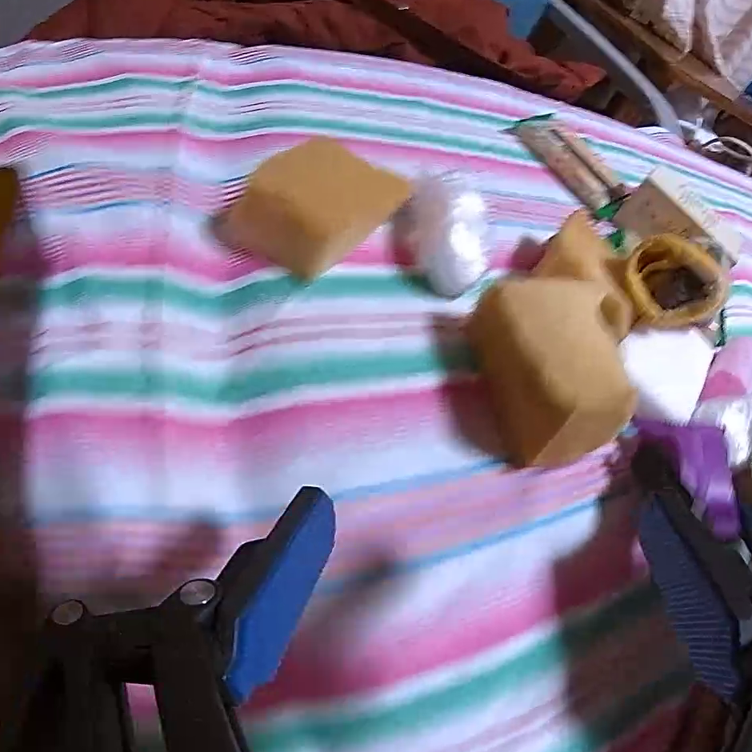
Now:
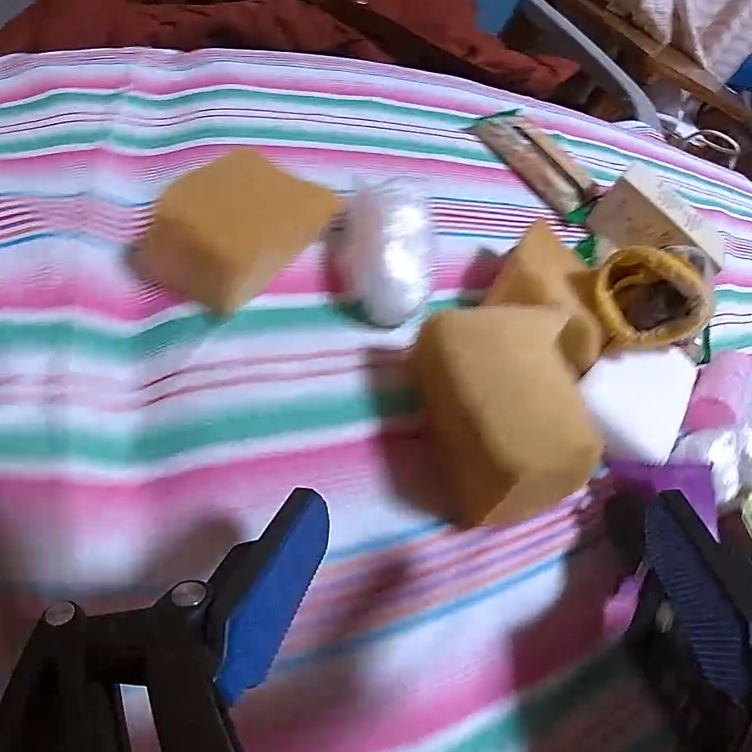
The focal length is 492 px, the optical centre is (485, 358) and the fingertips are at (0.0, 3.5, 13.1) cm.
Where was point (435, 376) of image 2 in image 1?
[494, 338]
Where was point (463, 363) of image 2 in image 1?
[523, 322]
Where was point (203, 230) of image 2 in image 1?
[296, 204]
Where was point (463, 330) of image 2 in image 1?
[519, 299]
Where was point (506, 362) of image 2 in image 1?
[558, 323]
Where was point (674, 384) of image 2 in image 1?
[694, 360]
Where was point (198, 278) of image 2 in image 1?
[288, 246]
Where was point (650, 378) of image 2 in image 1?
[672, 354]
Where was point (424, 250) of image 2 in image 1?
[483, 231]
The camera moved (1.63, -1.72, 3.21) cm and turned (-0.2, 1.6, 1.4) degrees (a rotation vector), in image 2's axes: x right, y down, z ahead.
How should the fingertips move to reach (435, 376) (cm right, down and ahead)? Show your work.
Match in image 1: (494, 338)
Lens distortion: small
Corrected for the turn = (494, 338) rotated by (0.2, -1.6, -1.4) degrees = (480, 336)
Disparity in x = 480 - 435 = 45 px
Pixels from centre = 480 - 485 = -5 px
Depth = (focal length × move right - pixels from centre × move ahead) / disparity = (492 × 1.63 - (-5) × 3.21) / 45 = (801.96 - (-16.05)) / 45 = 818.01 / 45 = 18.2 cm
Right of the camera = (x - centre x) × depth / focal length = (435 - 485) × 18.2 / 492 = -1.8 cm
Down from the camera = (y - centre y) × depth / focal length = (376 - 358) × 18.2 / 492 = 0.7 cm
Offset = (right, down, depth) - fingertips = (-1.8, 0.7, 18.2) - (0.0, 3.5, 13.1) = (-1.8, -2.8, 5.1) cm
Would the fingertips close on that exact spot? no
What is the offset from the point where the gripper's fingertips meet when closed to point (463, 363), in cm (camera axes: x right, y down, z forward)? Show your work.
Match in image 1: (523, 322)
Lens distortion: small
Corrected for the turn = (523, 322) rotated by (0.2, -1.6, -1.4) degrees = (508, 320)
Disparity in x = 508 - 463 = 45 px
Pixels from centre = 508 - 485 = 23 px
Depth = (focal length × move right - pixels from centre × move ahead) / disparity = (492 × 1.63 - 23 × 3.21) / 45 = (801.96 - 73.83) / 45 = 728.13 / 45 = 16.2 cm
Right of the camera = (x - centre x) × depth / focal length = (463 - 485) × 16.2 / 492 = -0.7 cm
Down from the camera = (y - centre y) × depth / focal length = (363 - 358) × 16.2 / 492 = 0.2 cm
Offset = (right, down, depth) - fingertips = (-0.7, 0.2, 16.2) - (0.0, 3.5, 13.1) = (-0.7, -3.3, 3.1) cm
Would the fingertips close on that exact spot? no
